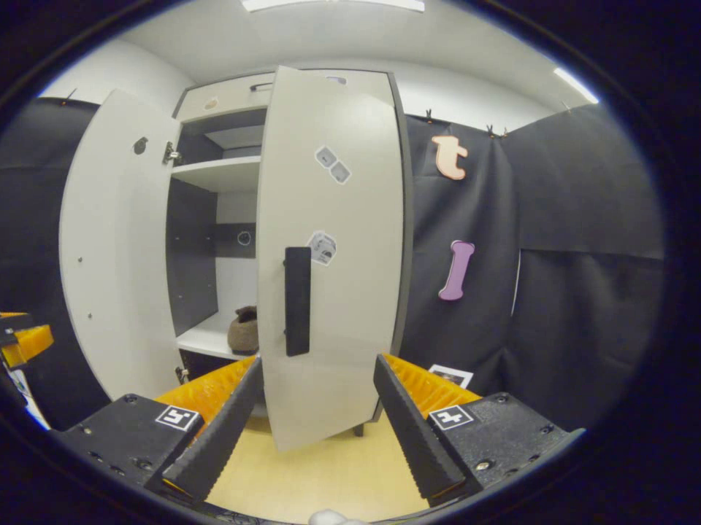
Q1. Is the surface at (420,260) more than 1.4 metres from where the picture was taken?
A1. Nope.

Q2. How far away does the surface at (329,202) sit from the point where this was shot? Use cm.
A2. 32.7 centimetres.

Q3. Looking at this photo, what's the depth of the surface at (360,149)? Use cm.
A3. 35.2 centimetres.

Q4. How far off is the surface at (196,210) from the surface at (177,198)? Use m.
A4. 0.097 metres.

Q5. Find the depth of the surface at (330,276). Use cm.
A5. 33.6 centimetres.

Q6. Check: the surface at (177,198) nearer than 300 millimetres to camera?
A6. Nope.

